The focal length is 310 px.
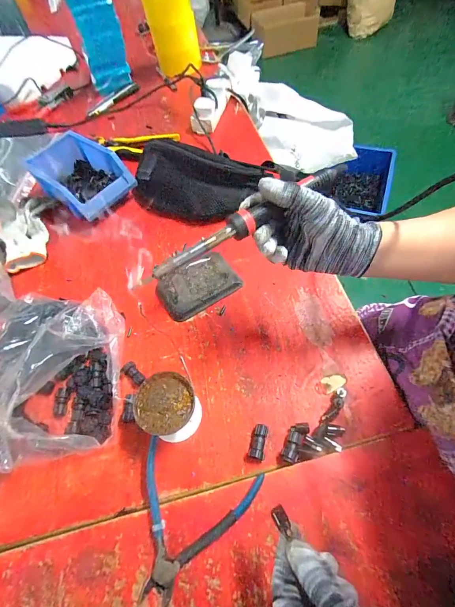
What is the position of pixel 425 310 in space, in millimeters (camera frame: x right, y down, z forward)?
(273, 9, 428)

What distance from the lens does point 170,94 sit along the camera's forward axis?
0.79 metres

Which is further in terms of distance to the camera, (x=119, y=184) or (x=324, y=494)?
(x=119, y=184)

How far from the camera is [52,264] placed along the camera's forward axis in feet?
1.78

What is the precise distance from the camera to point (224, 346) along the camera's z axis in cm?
43.6

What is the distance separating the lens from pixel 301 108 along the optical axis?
1231 millimetres

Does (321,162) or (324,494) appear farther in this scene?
(321,162)

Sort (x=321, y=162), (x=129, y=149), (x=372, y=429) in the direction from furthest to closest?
(x=321, y=162), (x=129, y=149), (x=372, y=429)

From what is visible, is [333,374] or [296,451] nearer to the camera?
[296,451]

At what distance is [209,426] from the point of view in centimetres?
38.7

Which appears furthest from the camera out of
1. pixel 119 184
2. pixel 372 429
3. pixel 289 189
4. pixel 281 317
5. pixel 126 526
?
pixel 119 184

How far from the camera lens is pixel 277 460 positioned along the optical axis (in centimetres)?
36.1

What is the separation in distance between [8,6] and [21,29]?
0.06 metres

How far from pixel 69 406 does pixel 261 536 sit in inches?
11.14

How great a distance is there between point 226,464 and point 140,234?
0.40 metres

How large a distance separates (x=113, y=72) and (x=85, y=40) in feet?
0.25

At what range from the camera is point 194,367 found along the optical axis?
16.83 inches

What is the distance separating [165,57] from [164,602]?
1090 mm

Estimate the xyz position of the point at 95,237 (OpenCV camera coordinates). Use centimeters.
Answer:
(-23.8, -11.9, 56.1)

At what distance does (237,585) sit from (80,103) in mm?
1065

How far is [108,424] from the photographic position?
0.40m

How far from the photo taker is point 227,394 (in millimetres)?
406

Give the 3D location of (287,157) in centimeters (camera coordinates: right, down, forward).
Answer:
(22.9, -55.6, 118.6)
